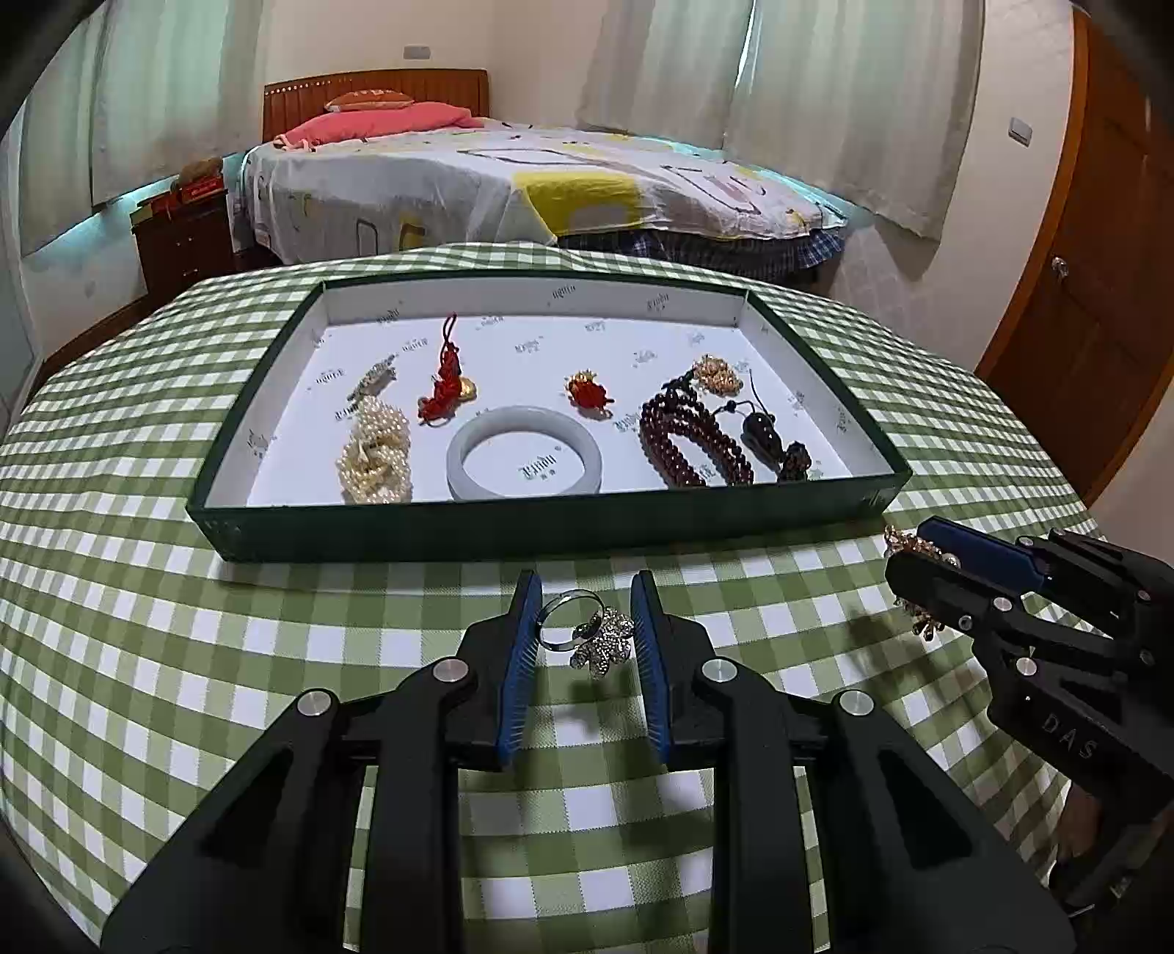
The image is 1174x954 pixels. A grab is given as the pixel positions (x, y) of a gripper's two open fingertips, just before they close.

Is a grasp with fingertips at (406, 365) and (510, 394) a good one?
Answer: Yes

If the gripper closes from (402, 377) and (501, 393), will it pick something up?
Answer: Yes

